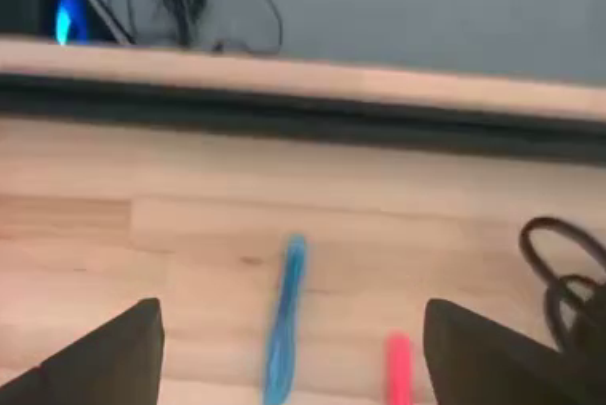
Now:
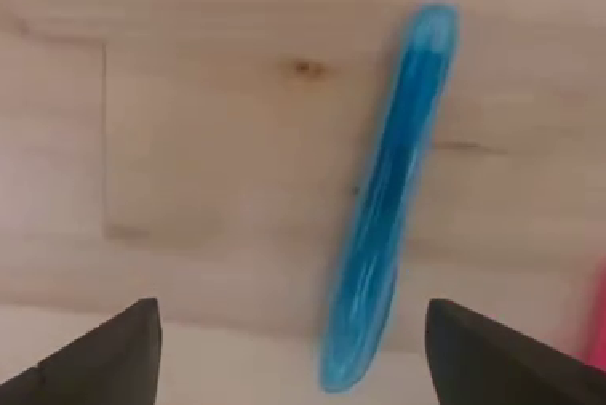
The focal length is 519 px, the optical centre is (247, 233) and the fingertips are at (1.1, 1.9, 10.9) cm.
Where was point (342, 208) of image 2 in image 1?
[269, 320]
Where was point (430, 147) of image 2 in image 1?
[303, 291]
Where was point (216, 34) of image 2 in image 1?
[213, 246]
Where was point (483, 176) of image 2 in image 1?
[330, 304]
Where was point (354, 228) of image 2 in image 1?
[272, 327]
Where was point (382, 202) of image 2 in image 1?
[284, 314]
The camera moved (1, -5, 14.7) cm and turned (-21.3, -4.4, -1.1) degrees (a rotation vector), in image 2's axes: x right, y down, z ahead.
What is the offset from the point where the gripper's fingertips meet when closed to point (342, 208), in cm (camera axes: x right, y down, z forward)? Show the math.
Match in image 1: (269, 320)
Lens distortion: small
Corrected for the turn = (269, 320) rotated by (21.3, 4.4, 1.1) degrees = (310, 125)
Parallax in y = 125 - 208 = -83 px
Pixels from centre = 125 - 233 = -108 px
Depth = (focal length * move down - pixels from centre * move ahead) / parallax = (519 * (-5) - (-108) * 14.7) / (-83) = (-2595 - (-1587.6)) / (-83) = -1007.4 / (-83) = 12.1 cm
Right of the camera = (x - centre x) * depth / focal length = (342 - 247) * 12.1 / 519 = 2.2 cm
Down from the camera = (y - centre y) * depth / focal length = (208 - 233) * 12.1 / 519 = -0.6 cm
From the fingertips = (right, down, depth) - fingertips = (2.2, -0.6, 12.1) - (1.1, 1.9, 10.9) = (1.1, -2.5, 1.2) cm
Between the fingers? no
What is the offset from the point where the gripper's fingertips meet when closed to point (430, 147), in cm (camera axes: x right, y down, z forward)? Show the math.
Match in image 1: (303, 291)
Lens distortion: small
Corrected for the turn = (303, 291) rotated by (21.3, 4.4, 1.1) degrees = (347, 96)
Parallax in x = 347 - 430 = -83 px
Pixels from centre = 347 - 247 = 100 px
Depth = (focal length * move right - pixels from centre * move ahead) / parallax = (519 * 1 - 100 * 14.7) / (-83) = (519 - 1470) / (-83) = -951 / (-83) = 11.5 cm
Right of the camera = (x - centre x) * depth / focal length = (430 - 247) * 11.5 / 519 = 4.1 cm
Down from the camera = (y - centre y) * depth / focal length = (147 - 233) * 11.5 / 519 = -1.9 cm
From the fingertips = (right, down, depth) - fingertips = (4.1, -1.9, 11.5) - (1.1, 1.9, 10.9) = (3.0, -3.8, 0.6) cm
Between the fingers? no
